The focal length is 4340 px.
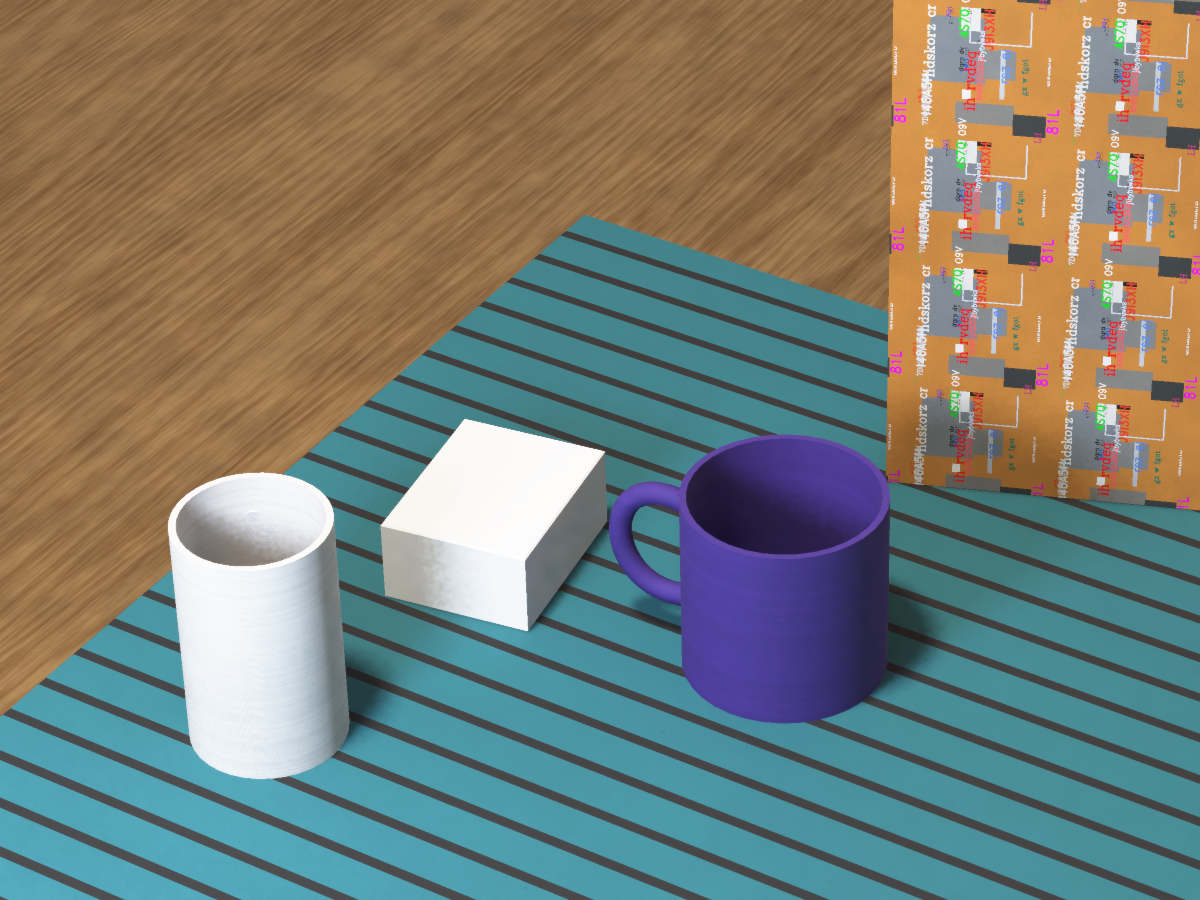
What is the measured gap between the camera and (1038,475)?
6.374ft

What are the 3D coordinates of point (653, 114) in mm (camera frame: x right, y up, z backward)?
(49, 305, -3944)

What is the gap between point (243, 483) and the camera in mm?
1794

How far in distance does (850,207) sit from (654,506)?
188.2cm

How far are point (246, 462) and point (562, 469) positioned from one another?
163.2 cm

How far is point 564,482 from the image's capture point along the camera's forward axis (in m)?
1.900

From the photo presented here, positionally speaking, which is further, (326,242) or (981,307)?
(326,242)

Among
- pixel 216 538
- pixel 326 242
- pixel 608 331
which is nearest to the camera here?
pixel 216 538

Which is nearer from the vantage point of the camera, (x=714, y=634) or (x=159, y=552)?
(x=714, y=634)

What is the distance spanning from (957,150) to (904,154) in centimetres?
2.3

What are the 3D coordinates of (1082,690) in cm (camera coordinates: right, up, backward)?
(20.4, -10.2, -183.6)

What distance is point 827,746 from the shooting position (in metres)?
1.810

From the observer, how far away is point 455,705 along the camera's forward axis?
1.839 m

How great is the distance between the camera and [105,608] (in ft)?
11.036

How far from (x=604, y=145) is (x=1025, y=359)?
2016mm

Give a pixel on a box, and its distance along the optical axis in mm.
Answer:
(494, 524), 1876 mm

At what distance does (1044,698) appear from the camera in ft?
6.013

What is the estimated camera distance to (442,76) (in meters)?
4.009
